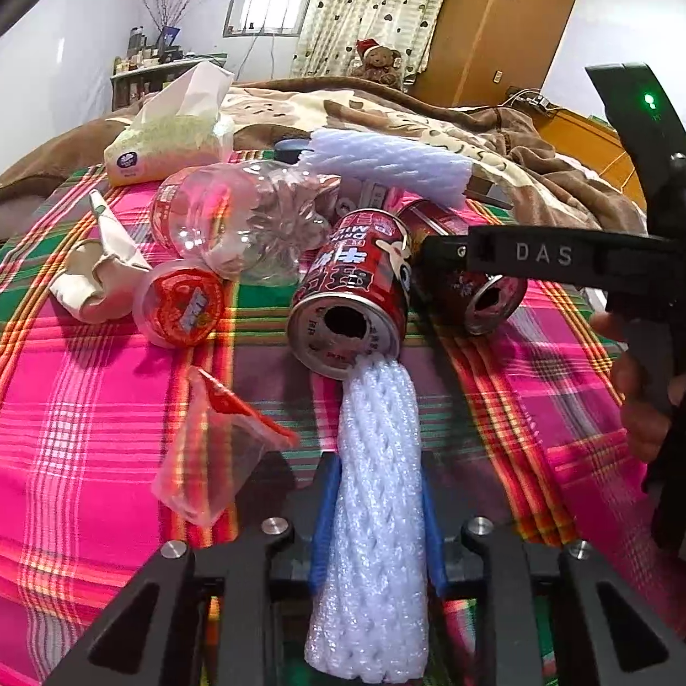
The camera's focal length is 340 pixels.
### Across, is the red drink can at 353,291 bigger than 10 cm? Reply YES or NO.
NO

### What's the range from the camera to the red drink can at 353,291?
12 cm

